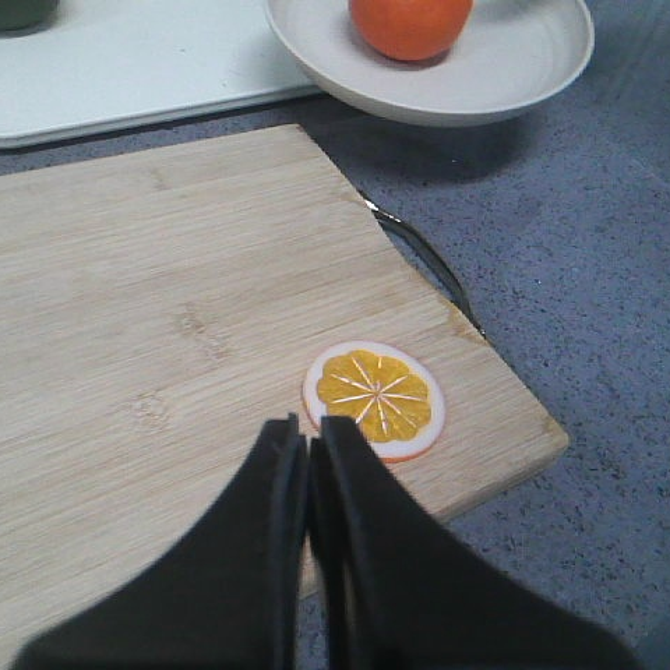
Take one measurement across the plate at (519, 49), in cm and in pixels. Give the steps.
Physical size ≈ 16.8 cm
Opposite edges: (299, 63), (586, 63)
Size in the image = 586 − 299 = 287 px
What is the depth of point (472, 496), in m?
0.263
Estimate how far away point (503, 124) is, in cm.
46.6
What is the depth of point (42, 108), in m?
0.402
